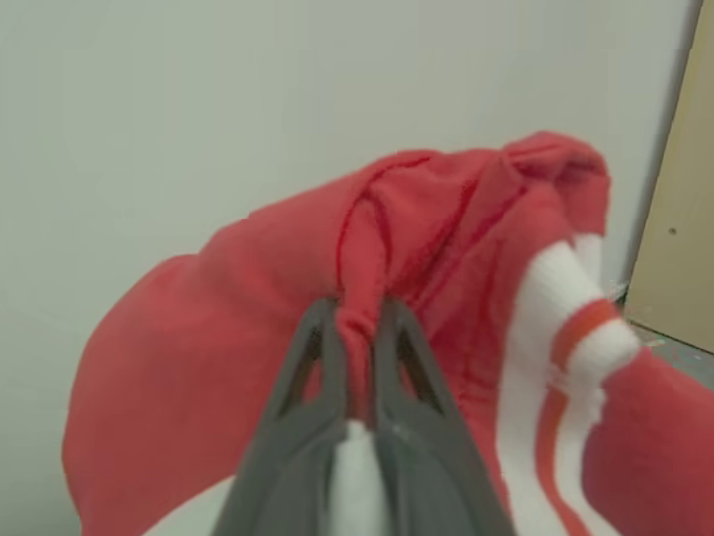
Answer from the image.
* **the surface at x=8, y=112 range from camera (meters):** 0.41
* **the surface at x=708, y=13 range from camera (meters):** 0.95
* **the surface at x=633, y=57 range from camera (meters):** 1.00
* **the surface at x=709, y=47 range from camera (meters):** 0.96
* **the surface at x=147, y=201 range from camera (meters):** 0.50
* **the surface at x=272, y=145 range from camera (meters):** 0.58
